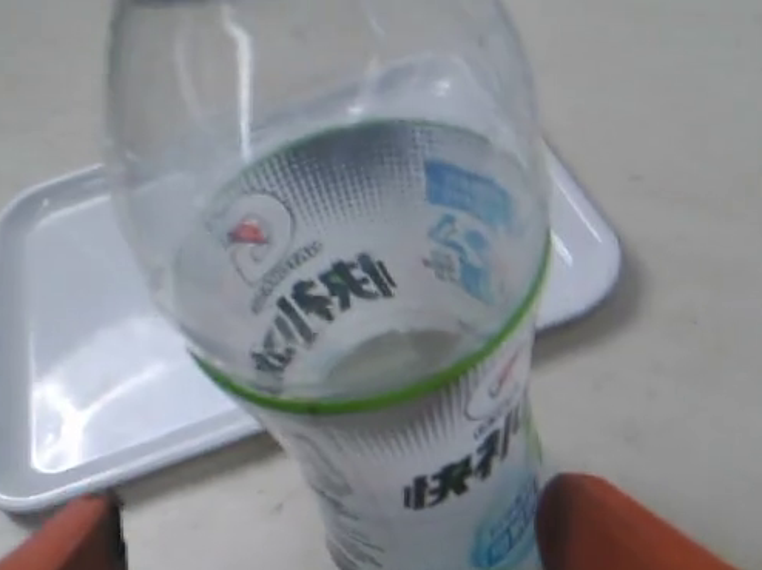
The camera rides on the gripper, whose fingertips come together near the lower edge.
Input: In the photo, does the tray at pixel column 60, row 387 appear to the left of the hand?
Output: yes
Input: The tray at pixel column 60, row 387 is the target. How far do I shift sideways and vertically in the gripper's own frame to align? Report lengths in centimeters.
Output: The gripper should go 12.0 centimeters left and 6.4 centimeters down.
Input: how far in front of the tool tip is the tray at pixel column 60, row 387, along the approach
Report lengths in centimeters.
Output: 20.8 centimeters along the approach axis.
